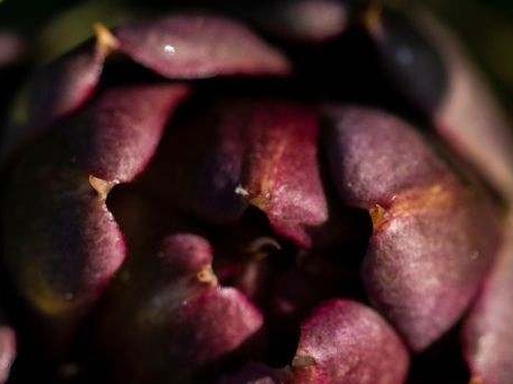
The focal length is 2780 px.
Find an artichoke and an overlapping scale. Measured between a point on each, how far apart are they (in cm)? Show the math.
Artichoke: at (281, 343), depth ≈ 28.3 cm
Overlapping scale: at (410, 221), depth ≈ 27.8 cm
Offset across the image ≈ 1.8 cm
Depth offset = 28.3 − 27.8 = 0.5 cm
Distance = √(offset across the image² + depth offset²) = √(1.8² + 0.5²) = 1.9 cm
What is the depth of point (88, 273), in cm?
27.9
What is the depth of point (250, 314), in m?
0.280
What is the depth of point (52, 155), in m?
0.284
